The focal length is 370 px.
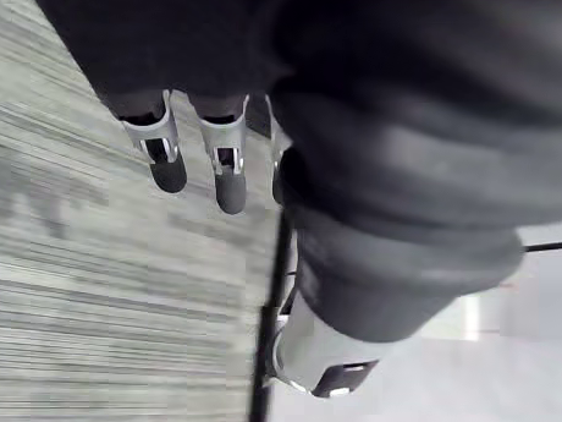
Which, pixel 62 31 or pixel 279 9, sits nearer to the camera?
pixel 279 9

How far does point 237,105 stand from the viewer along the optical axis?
0.137 meters

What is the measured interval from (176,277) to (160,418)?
223 mm

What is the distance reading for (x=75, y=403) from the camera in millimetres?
477

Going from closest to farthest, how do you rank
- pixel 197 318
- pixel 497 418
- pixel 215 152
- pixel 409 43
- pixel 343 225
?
pixel 409 43, pixel 343 225, pixel 215 152, pixel 497 418, pixel 197 318

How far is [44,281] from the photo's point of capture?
18.64 inches

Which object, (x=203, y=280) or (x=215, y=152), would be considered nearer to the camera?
(x=215, y=152)

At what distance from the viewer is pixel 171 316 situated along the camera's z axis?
22.83 inches

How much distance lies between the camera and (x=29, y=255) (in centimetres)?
46.7

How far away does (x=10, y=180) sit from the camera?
0.464m

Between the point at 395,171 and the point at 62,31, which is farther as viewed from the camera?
the point at 62,31

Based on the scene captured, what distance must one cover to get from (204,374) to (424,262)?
2.032 ft

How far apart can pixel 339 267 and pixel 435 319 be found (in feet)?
1.589

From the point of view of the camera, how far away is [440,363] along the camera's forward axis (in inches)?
18.47

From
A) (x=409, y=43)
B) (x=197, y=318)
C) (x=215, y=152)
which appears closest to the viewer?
(x=409, y=43)

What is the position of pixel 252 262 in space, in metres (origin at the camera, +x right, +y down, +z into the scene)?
(-0.055, 0.100, 0.696)

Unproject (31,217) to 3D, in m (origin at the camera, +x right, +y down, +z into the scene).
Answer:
(-0.320, 0.009, 0.472)

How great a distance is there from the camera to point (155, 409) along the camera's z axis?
54.5cm

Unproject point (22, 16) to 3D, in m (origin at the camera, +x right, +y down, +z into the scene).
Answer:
(-0.331, -0.247, 0.497)

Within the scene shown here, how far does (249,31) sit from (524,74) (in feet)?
0.127

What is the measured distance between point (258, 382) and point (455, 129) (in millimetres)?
711

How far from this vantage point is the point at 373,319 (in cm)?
8.7

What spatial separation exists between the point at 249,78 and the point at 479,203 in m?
0.053
